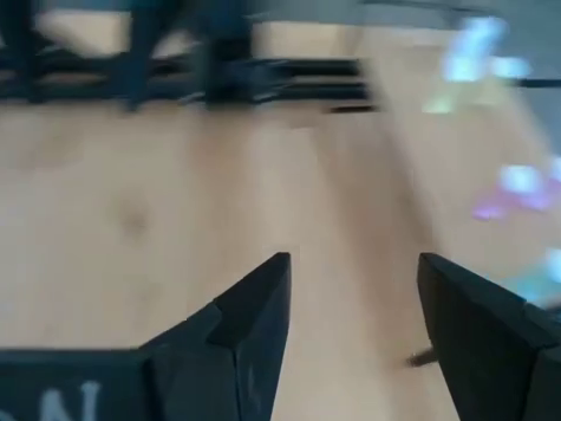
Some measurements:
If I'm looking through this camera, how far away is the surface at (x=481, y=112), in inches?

17.6 in or so.

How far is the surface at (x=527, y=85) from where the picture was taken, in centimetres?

The depth is 212.7 cm.

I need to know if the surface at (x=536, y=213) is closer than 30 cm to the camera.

No.

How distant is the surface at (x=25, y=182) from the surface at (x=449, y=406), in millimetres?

About 564 mm apart.

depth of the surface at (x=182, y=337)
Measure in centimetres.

Its depth is about 6.4 cm.

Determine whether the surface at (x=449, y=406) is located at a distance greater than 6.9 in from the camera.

Yes.

